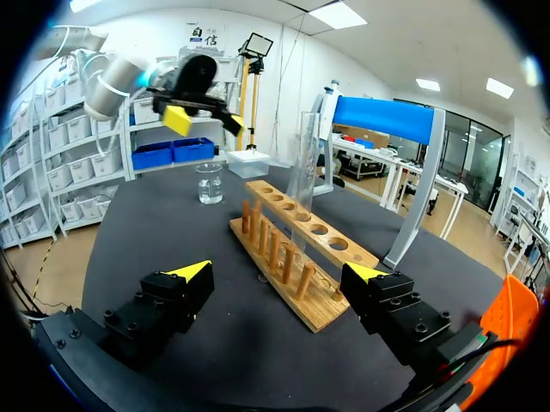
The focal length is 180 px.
the white box near (247, 160) vs the surface at (248, 293) closest	The surface at (248, 293).
the surface at (157, 302) → the white box near (247, 160) length	0.53m.
the surface at (357, 60)-the surface at (267, 106) closer to camera	The surface at (267, 106).
camera range to the surface at (325, 281)	0.22m.
